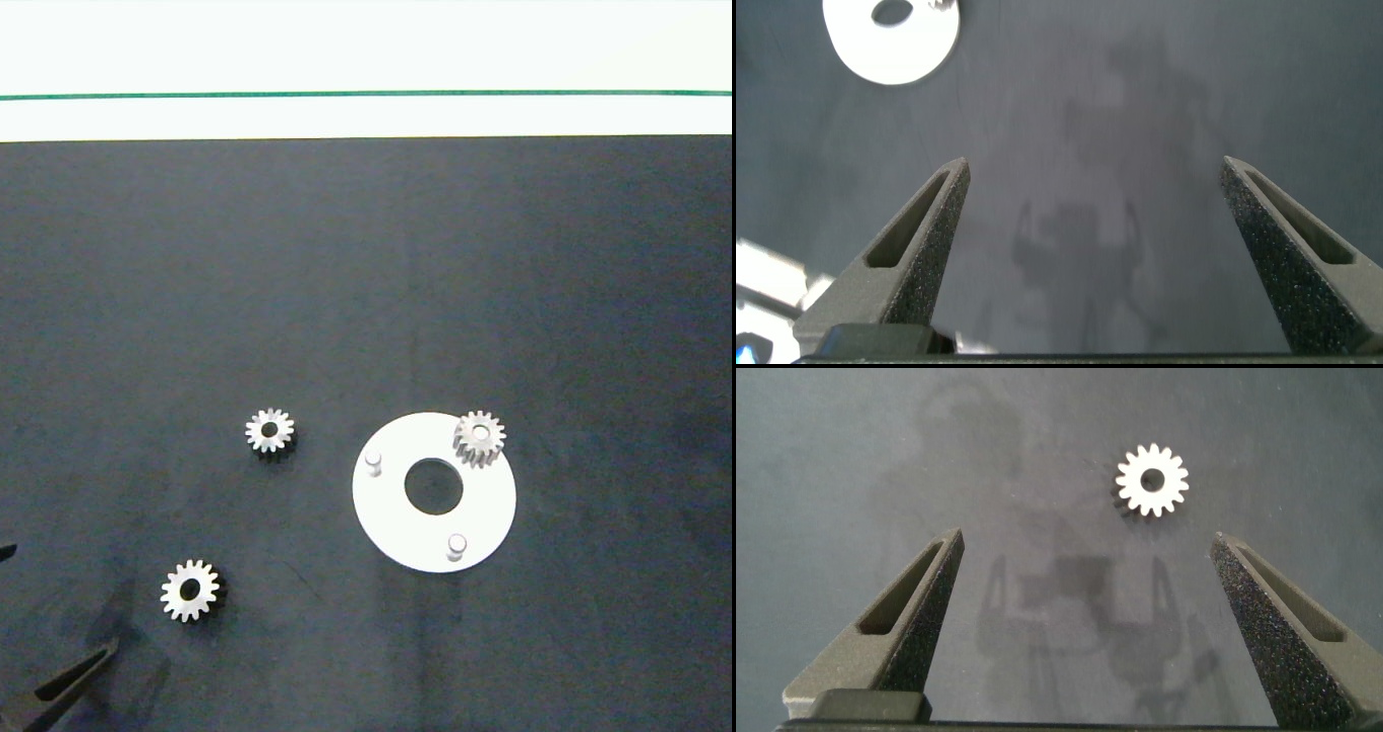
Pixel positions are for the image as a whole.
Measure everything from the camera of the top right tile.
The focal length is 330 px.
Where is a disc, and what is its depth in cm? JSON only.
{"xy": [887, 55], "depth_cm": 33.3}
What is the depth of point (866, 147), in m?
0.340
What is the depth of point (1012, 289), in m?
0.334
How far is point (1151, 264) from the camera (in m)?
0.331
